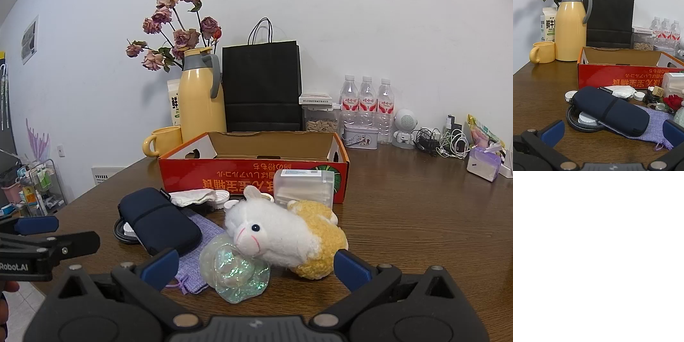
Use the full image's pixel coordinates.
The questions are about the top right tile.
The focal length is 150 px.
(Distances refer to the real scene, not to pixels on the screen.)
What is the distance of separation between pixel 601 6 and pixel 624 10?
4.39 inches

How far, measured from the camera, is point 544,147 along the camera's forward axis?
0.08 meters

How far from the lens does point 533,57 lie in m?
0.54

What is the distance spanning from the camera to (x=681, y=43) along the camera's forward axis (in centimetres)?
79.3

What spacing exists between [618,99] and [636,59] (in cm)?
36.1

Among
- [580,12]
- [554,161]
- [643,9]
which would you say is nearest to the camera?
[554,161]

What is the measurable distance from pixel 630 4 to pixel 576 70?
42.9 centimetres

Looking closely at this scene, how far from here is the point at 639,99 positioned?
1.175 ft

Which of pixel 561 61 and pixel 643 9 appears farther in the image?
pixel 643 9

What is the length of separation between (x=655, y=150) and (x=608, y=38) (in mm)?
619

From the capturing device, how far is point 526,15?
772 mm

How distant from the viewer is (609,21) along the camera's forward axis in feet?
2.31

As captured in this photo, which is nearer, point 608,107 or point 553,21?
point 608,107

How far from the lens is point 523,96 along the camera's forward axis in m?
0.36

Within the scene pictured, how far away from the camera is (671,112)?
298 mm

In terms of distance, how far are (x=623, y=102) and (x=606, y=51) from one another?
0.34 metres

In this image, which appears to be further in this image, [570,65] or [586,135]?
[570,65]

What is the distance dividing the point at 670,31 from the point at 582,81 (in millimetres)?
679

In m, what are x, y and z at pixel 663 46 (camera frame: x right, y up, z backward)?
(0.368, 0.225, -0.798)

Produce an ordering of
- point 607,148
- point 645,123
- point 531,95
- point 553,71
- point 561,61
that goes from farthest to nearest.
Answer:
point 561,61
point 553,71
point 531,95
point 645,123
point 607,148

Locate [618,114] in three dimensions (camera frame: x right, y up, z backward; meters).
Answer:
(0.034, -0.048, -0.250)

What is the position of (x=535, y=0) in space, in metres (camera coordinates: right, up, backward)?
(-0.375, 0.483, -0.741)

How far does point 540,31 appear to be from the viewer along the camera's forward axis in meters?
0.81
